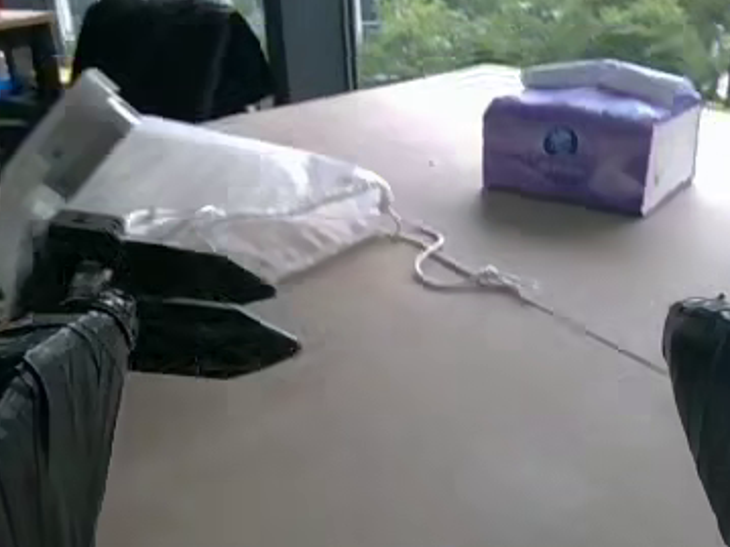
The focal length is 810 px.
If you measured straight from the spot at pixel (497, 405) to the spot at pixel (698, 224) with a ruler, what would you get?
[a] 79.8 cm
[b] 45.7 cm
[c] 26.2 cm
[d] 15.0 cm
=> c
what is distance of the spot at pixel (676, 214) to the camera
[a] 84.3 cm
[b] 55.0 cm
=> b
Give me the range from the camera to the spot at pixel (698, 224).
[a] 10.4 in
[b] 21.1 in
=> b
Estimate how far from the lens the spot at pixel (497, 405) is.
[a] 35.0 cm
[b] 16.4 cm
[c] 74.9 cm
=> a
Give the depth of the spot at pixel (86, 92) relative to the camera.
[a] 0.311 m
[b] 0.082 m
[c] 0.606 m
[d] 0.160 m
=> a
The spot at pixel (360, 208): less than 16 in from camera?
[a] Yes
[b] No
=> b
